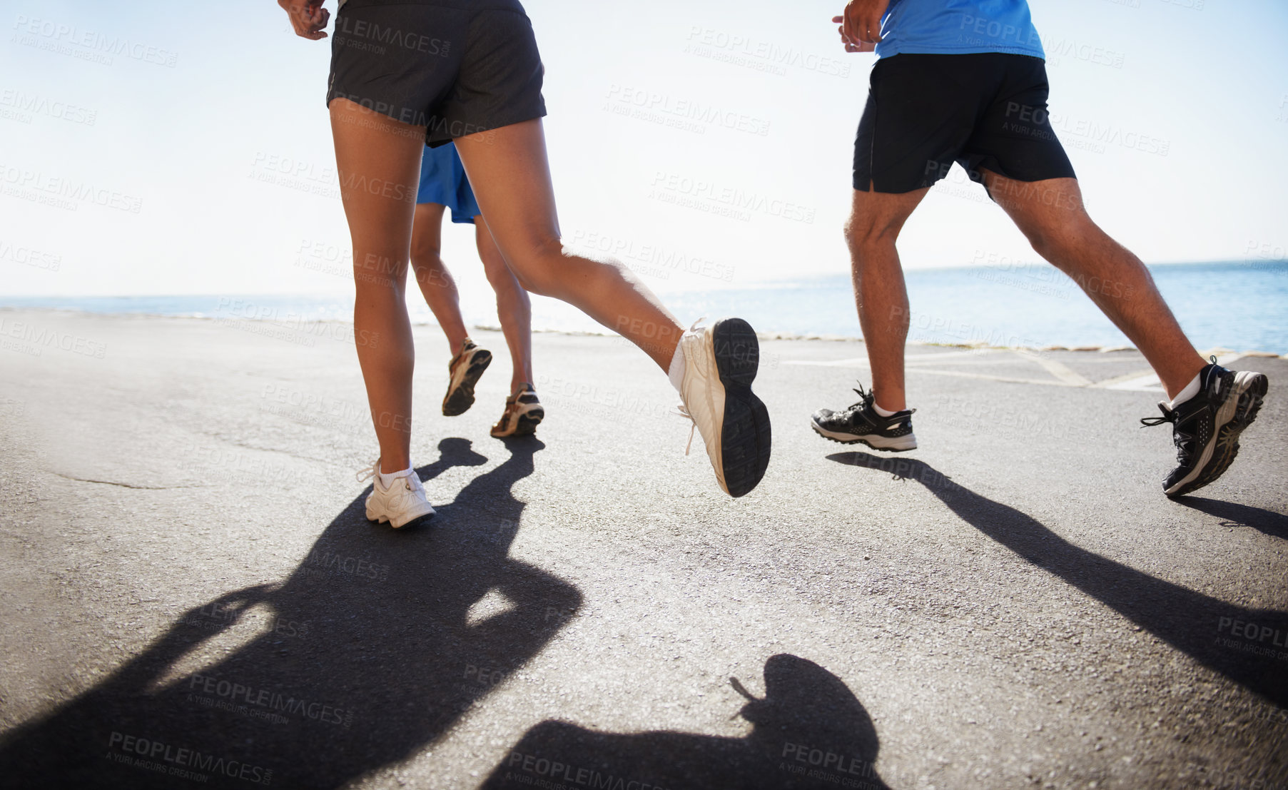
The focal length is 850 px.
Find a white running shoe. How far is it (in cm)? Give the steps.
Pixel: (726, 401)
Endpoints: (713, 325), (743, 492)
Apparent size = sqrt((743 - 713)**2 + (492 - 325)**2) = 170 px
Actual size ~ 27.1 cm
Distance from the camera = focal length * actual size / apparent size = 850 * 27.1 / 170 = 135.5 cm
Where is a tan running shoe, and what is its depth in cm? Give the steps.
Pixel: (464, 378)
Endpoints: (449, 417), (475, 345)
Apparent size = sqrt((475 - 449)**2 + (417 - 345)**2) = 77 px
Actual size ~ 22.0 cm
Distance from the camera = focal length * actual size / apparent size = 850 * 22.0 / 77 = 242.9 cm
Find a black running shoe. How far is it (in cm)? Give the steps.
Pixel: (1209, 425)
Endpoints: (1167, 495), (1243, 370)
Apparent size = sqrt((1243 - 1167)**2 + (495 - 370)**2) = 146 px
Actual size ~ 28.1 cm
Distance from the camera = focal length * actual size / apparent size = 850 * 28.1 / 146 = 163.6 cm
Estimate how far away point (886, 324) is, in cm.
208.1
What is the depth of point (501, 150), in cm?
155.8
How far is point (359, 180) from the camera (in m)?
1.578
